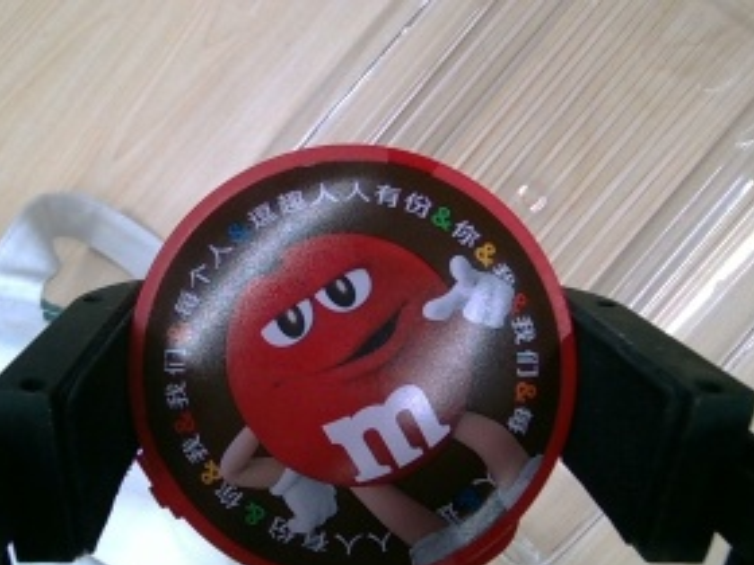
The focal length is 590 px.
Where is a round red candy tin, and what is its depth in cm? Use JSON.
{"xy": [354, 345], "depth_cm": 7.2}
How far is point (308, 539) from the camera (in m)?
0.074
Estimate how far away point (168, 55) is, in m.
0.294
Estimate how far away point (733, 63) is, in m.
0.267
